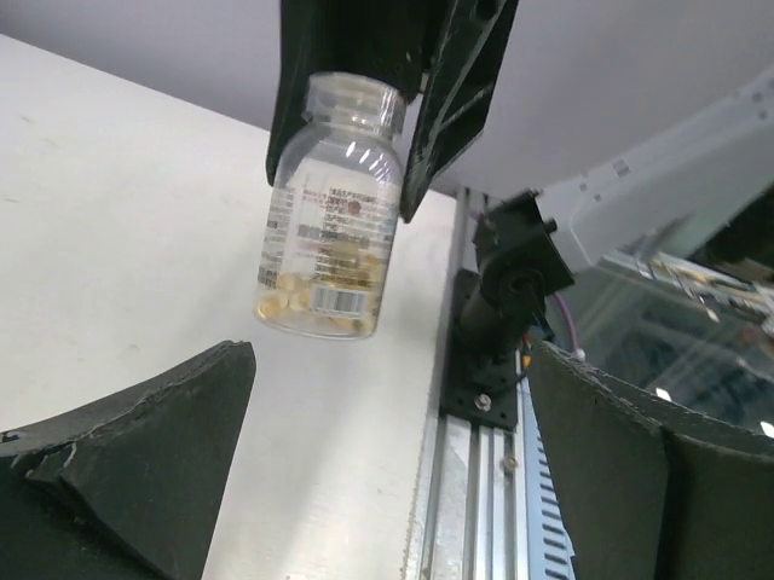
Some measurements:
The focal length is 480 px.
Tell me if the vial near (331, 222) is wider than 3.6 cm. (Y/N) Y.
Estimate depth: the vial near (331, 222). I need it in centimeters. About 16.8 cm.
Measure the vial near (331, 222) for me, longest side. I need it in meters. About 0.095 m.
